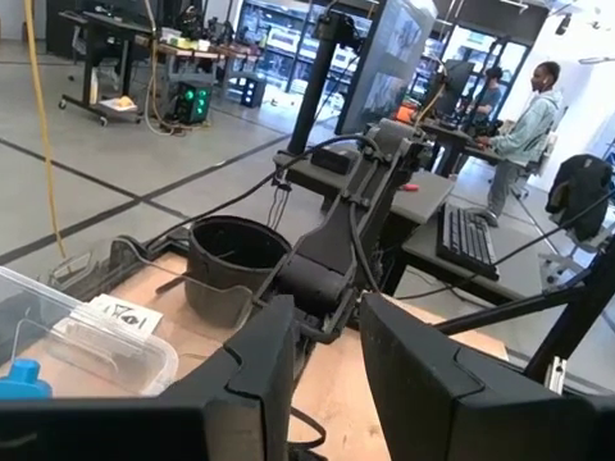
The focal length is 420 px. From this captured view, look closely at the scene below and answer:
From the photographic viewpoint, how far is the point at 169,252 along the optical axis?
81.1 cm

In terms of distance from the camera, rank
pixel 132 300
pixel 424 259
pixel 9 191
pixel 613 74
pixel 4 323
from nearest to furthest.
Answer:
1. pixel 4 323
2. pixel 132 300
3. pixel 424 259
4. pixel 9 191
5. pixel 613 74

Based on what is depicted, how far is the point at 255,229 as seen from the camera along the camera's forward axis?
0.756 m

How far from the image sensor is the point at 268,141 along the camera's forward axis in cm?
510.6

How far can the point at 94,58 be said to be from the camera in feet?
13.134

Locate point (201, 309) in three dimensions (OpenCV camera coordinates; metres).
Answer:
(-0.169, 0.126, 0.652)

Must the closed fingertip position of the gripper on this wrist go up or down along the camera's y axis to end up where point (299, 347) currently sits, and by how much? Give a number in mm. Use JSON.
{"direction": "down", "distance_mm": 82}

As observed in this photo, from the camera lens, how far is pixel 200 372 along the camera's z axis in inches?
2.56

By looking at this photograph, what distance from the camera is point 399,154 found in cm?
46.6

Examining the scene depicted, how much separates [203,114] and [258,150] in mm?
837

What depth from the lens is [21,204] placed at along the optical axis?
96.25 inches

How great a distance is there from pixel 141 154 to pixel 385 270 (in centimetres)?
319.6

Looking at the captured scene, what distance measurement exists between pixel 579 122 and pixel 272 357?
19.051ft

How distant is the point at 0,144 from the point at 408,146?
143.66 inches

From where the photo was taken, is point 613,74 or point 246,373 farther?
point 613,74

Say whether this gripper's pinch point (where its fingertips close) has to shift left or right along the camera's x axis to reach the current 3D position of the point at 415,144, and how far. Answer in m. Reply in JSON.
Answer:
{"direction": "right", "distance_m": 0.120}

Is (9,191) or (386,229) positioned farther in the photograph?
(9,191)

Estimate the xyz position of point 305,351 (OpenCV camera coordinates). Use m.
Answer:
(-0.002, 0.108, 0.371)

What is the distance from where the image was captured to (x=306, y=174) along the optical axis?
116.8 cm

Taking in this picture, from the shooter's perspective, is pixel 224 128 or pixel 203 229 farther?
pixel 224 128

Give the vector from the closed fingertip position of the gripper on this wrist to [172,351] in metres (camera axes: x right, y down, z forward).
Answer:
(-0.137, 0.098, 0.288)

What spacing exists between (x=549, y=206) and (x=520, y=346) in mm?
1593

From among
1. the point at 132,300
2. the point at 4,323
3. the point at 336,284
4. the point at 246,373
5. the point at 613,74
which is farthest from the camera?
the point at 613,74

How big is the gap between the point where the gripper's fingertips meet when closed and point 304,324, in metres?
0.263

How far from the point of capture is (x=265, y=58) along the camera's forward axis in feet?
18.042

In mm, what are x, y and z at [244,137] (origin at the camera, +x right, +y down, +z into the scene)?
(-780, -1133, 5049)

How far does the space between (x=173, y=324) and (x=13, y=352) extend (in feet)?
0.709
